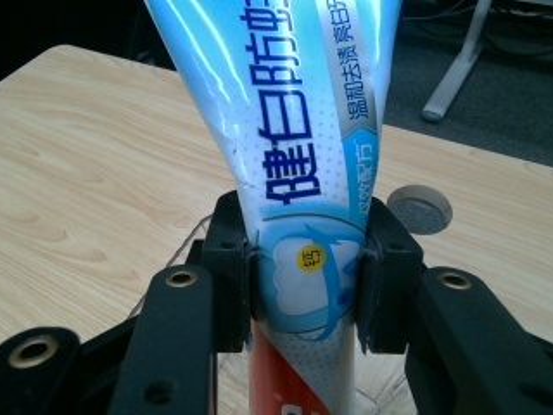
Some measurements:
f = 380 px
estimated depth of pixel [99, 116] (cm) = 41.8
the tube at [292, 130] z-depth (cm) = 7.8
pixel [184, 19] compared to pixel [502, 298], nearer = pixel [184, 19]
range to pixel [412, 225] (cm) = 29.6
